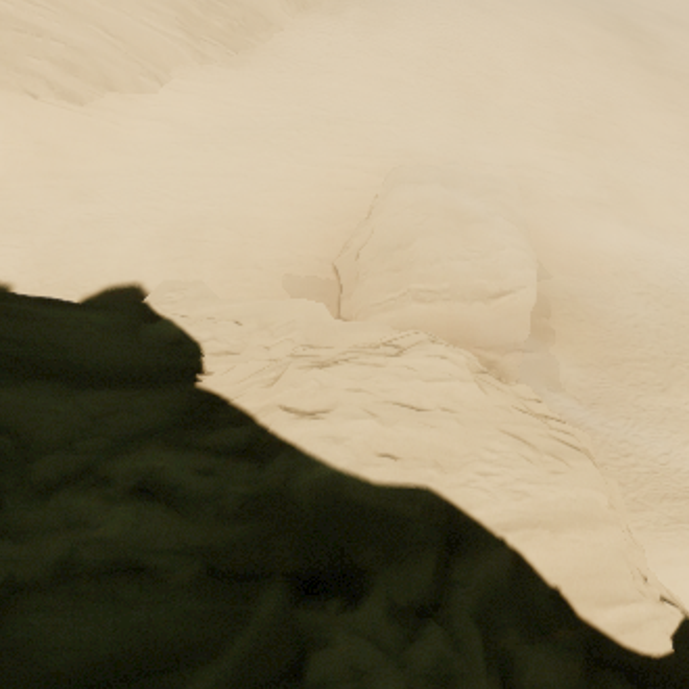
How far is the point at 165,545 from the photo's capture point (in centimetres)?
1239

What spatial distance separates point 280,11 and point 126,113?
41.4 feet

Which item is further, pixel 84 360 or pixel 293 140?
pixel 293 140

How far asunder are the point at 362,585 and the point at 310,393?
3976 mm

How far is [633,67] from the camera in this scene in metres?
45.8

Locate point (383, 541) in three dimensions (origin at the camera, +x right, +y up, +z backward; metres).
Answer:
(0.77, -3.58, -12.42)

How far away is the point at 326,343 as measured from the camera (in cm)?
1842

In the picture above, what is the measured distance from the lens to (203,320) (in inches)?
748

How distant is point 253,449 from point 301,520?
1.84m

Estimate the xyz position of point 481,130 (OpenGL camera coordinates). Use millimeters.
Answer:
(7929, 12308, -36999)

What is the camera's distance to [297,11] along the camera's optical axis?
138 feet

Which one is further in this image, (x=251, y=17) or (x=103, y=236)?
(x=251, y=17)

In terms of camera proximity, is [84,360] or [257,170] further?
[257,170]

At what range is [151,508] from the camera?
12781mm

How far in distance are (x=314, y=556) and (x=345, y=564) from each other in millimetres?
595

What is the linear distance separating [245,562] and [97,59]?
30.5m

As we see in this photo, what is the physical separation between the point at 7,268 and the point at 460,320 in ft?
64.5

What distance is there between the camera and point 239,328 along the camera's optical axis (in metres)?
18.7

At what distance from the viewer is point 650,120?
41584 millimetres

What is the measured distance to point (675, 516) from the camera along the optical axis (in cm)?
2407

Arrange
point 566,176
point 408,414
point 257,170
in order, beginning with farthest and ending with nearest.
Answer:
point 566,176, point 257,170, point 408,414

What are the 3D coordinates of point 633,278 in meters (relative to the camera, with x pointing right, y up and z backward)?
(15.16, 3.47, -33.24)

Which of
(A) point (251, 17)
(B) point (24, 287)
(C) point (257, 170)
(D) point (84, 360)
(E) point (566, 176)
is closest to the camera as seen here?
(D) point (84, 360)
